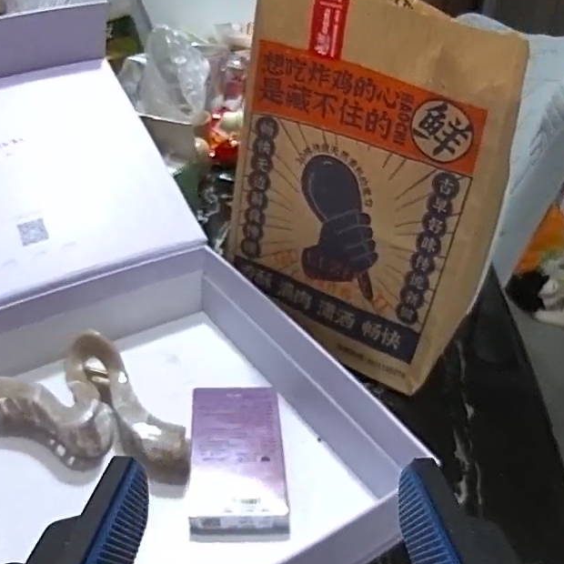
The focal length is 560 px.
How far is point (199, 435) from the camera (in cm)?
29.9
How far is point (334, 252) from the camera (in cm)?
34.1
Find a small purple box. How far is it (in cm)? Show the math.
Location: (236, 464)
Endpoints: (191, 462), (282, 459)
Size in the image = sqrt((282 - 191)**2 + (462 - 459)**2) = 91 px
Actual size ~ 4.8 cm
Distance = focal length * actual size / size in the image = 560 * 4.8 / 91 = 29.5 cm
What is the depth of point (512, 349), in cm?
41.0
